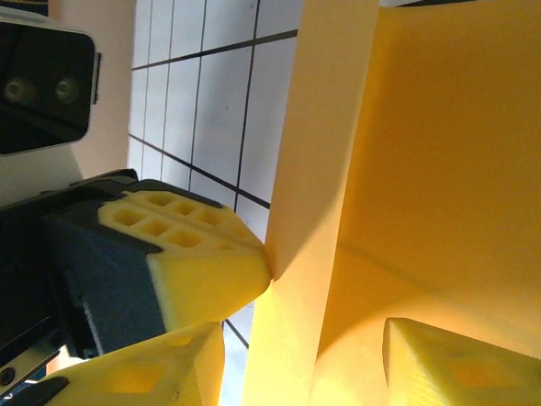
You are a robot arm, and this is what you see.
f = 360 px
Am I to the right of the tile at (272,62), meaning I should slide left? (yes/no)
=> yes
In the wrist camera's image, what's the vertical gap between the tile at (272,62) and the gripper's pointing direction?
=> up by 52 mm
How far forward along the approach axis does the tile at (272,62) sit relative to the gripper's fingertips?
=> 168 mm
